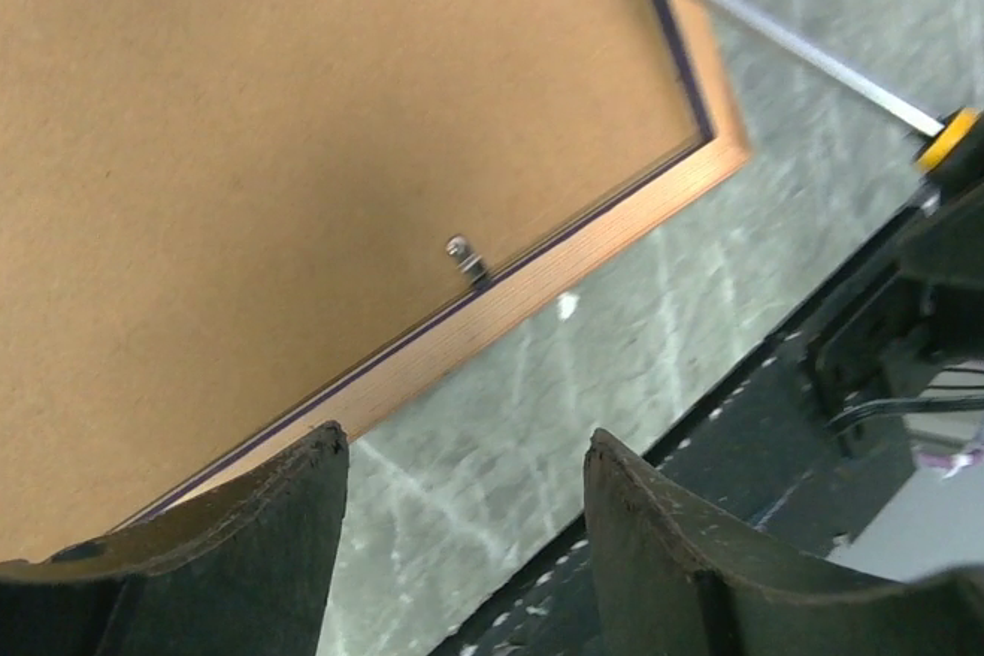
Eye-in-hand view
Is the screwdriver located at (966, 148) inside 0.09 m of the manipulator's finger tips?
No

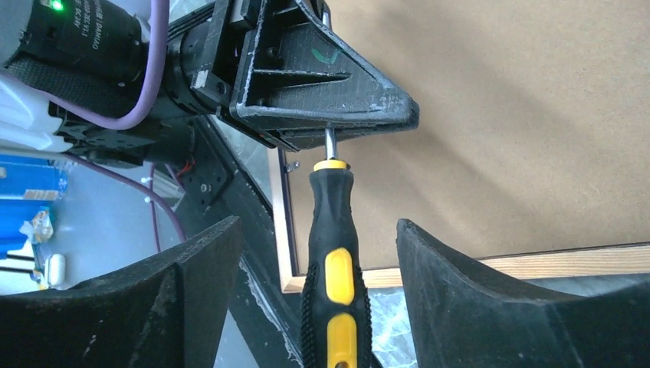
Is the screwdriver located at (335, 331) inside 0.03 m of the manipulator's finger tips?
No

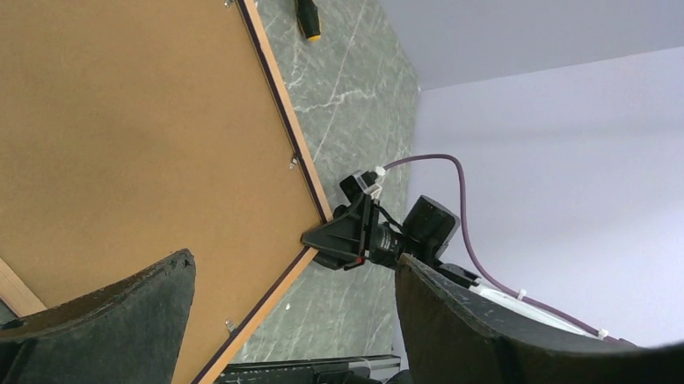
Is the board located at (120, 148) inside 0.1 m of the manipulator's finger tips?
No

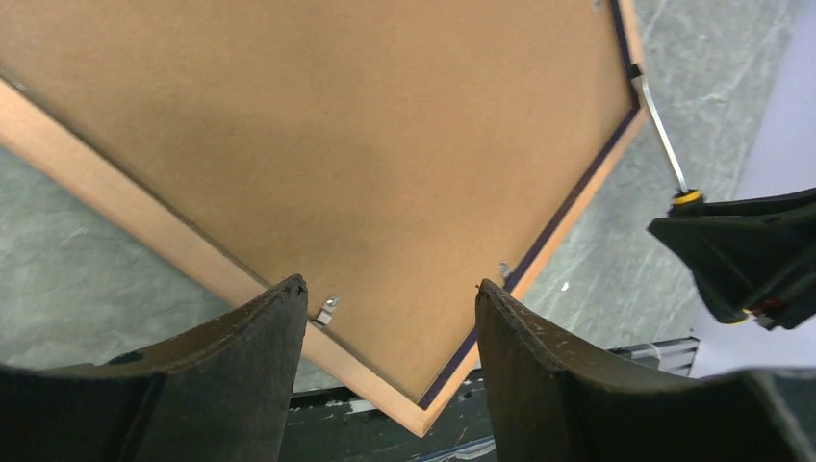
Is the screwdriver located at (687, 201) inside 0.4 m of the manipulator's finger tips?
Yes

